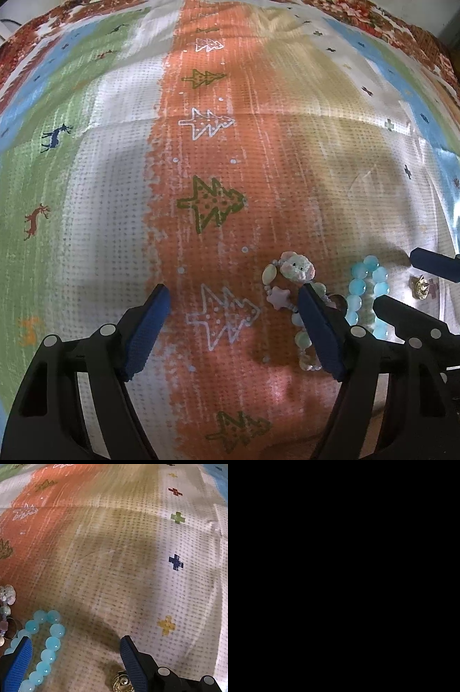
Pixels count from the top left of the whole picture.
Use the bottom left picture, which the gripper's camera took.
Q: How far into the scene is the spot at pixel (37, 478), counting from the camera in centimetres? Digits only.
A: 22.6
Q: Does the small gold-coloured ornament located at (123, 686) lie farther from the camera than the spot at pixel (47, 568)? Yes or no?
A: no
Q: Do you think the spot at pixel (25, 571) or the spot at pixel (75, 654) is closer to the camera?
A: spot at pixel (75, 654)
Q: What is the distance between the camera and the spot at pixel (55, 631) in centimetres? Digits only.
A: 11.4
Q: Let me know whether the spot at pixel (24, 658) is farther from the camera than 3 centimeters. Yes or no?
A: yes
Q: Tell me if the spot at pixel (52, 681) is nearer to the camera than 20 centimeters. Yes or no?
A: yes
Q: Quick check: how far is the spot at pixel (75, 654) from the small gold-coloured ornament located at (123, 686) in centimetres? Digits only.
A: 4.4
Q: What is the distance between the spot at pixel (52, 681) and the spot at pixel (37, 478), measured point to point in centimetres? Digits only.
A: 29.6
